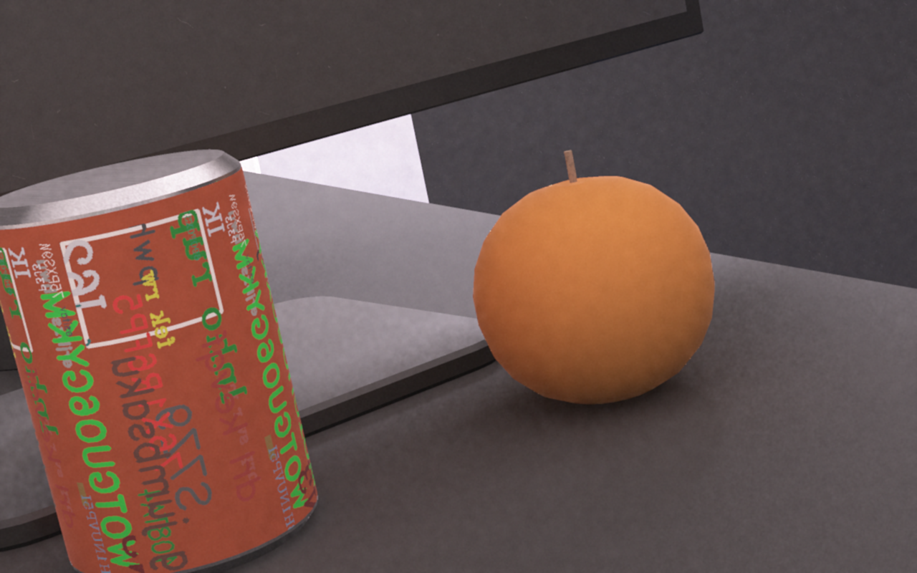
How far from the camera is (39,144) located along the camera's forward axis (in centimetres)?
56.7

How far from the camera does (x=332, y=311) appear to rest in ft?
2.243

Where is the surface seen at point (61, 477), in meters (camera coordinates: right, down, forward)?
(-0.110, 0.053, 0.439)

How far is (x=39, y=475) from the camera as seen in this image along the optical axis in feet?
1.745

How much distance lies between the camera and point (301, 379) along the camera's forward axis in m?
0.584

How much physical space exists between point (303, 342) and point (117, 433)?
0.217 meters

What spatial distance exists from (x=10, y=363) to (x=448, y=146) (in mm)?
921

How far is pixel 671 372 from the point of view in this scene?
1.655 feet

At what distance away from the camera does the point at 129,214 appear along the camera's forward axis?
1.357ft

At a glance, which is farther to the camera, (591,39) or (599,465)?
(591,39)

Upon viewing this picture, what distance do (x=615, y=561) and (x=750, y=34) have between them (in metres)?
0.770

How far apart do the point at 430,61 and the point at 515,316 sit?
198 millimetres

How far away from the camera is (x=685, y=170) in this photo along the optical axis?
1230 millimetres

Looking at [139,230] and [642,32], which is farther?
[642,32]

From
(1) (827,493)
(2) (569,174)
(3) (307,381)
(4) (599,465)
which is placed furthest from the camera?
(3) (307,381)

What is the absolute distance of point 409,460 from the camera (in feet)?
1.648

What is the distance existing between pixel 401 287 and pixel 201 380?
0.328 m

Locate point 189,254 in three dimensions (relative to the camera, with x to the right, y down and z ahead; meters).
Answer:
(-0.071, -0.008, 0.422)

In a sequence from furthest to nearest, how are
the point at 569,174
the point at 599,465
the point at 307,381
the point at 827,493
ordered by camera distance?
the point at 307,381
the point at 569,174
the point at 599,465
the point at 827,493

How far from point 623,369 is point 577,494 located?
5.9cm

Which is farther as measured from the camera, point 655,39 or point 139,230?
point 655,39

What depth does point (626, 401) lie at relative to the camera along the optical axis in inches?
20.34

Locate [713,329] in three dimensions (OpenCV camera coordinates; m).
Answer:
(0.093, 0.015, 0.578)
